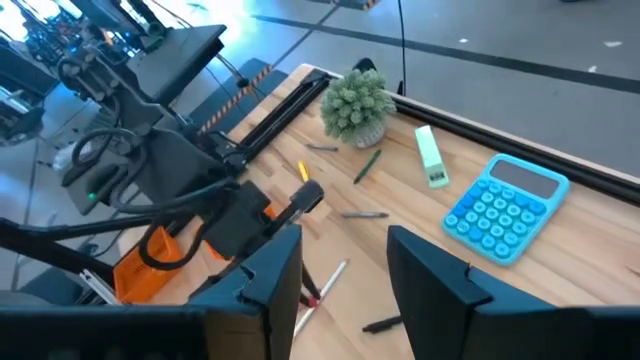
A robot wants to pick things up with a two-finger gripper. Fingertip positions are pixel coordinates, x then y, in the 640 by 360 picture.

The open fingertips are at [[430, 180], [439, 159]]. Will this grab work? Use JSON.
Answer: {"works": false, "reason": "finger_hits_object"}

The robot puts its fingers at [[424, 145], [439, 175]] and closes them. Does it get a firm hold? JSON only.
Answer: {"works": false, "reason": "too_narrow"}

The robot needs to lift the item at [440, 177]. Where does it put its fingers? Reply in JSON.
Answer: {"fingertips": [[417, 159], [443, 150]]}

